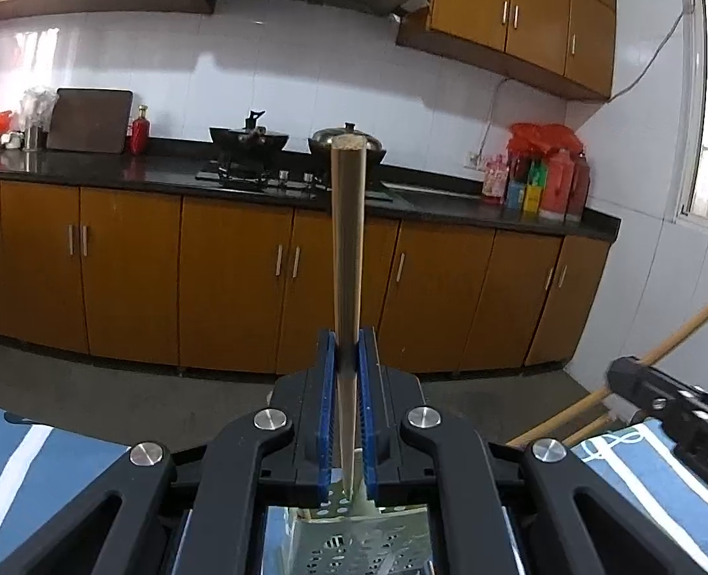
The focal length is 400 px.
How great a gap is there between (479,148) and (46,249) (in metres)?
2.054

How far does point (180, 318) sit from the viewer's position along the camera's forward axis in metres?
1.365

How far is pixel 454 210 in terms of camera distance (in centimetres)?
158.2

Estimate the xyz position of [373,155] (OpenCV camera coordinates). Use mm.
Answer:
(78, -512, 1504)

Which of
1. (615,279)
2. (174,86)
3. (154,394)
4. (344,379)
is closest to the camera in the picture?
(344,379)

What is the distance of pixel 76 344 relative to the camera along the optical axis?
4.268 feet

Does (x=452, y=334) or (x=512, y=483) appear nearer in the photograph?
(x=512, y=483)

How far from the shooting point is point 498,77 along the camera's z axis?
183.7 cm

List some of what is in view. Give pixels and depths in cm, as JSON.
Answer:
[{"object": "metal holder", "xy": [355, 552], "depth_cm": 26.1}]

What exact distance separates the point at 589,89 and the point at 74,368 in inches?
105.63

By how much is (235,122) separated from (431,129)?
95.5 cm

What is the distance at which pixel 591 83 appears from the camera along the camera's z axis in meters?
1.586

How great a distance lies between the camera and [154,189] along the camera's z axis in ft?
3.815

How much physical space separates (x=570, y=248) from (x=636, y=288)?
16.07 inches

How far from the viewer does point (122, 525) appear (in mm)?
51

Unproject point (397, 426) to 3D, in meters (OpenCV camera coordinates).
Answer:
(0.009, 0.030, 0.084)

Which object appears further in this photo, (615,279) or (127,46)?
(615,279)

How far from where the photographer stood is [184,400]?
1.352m
